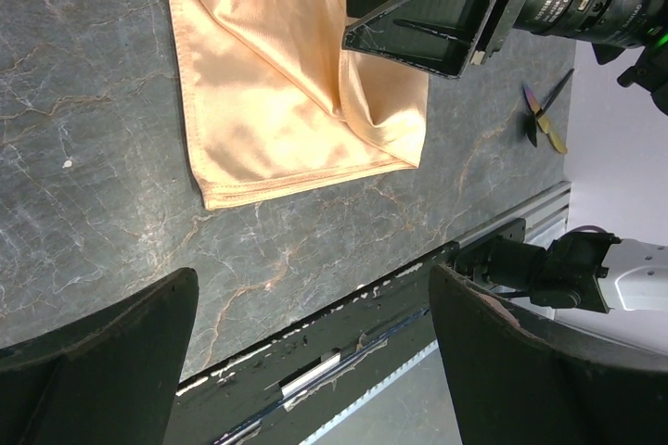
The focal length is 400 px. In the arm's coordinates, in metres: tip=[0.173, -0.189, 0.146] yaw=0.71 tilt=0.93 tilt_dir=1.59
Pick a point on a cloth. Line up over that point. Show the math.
Cloth: at (305, 108)
Spot straight below the gripper: (168, 219)
Offset right in the picture ≈ 0.108 m
Offset up in the picture ≈ 0.072 m
Picture right, in the arm's axes = (cos(yaw), sin(yaw)) = (cos(0.71), sin(0.71)) = (0.758, 0.652)
Picture up, in the arm's axes = (-sin(yaw), cos(yaw)) = (-0.652, 0.758)
Move = offset right * picture right + offset up * picture up = 0.108 * (0.758, 0.652) + 0.072 * (-0.652, 0.758) = (0.035, 0.125) m
Goal = tip + move = (0.173, -0.189) + (0.035, 0.125) = (0.208, -0.064) m
Length of the move = sqrt(0.035^2 + 0.125^2) = 0.130 m
Already lined up (within 0.02 m)? 0.130 >= 0.02, so no
